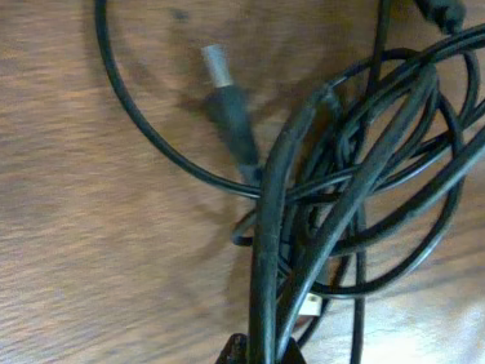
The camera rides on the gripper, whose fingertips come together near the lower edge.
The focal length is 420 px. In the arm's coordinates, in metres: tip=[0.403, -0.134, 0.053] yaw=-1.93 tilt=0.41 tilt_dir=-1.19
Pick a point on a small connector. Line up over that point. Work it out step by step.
Small connector: pixel (226, 105)
Spot straight below the gripper: (217, 271)
Gap right in the picture ≈ 0.003 m
Gap up in the picture ≈ 0.059 m
Picture right, in the arm's axes = (cos(yaw), sin(yaw)) = (cos(-1.93), sin(-1.93)) = (-0.352, -0.936)
Picture up, in the arm's axes = (-sin(yaw), cos(yaw)) = (0.936, -0.352)
Move = gap right · picture right + gap up · picture up = 0.003 · (-0.352, -0.936) + 0.059 · (0.936, -0.352) = (0.054, -0.024) m
New position = tip + move = (0.403, -0.134) + (0.054, -0.024) = (0.457, -0.158) m
Distance to move = √(0.054² + (-0.024)²) = 0.059 m
Lined up to begin with (within 0.02 m)? 0.059 ≥ 0.02, so no
